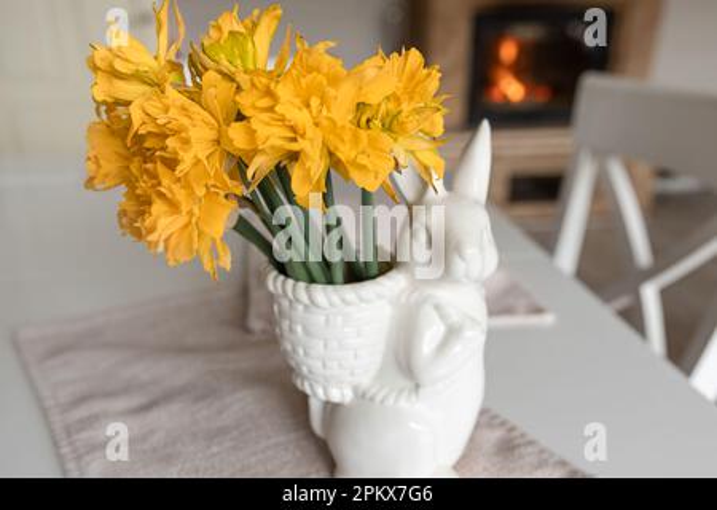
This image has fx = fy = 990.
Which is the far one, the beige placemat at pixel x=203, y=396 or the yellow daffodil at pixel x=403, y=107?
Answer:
That's the beige placemat.
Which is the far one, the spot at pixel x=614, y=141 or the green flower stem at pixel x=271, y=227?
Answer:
That's the spot at pixel x=614, y=141.
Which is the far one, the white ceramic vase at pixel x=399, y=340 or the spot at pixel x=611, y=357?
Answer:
That's the spot at pixel x=611, y=357.
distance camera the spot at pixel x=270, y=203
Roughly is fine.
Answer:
Close to 54 cm.
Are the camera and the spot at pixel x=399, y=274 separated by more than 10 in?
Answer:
Yes
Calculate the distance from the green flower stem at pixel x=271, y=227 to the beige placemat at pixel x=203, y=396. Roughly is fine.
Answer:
~22 cm
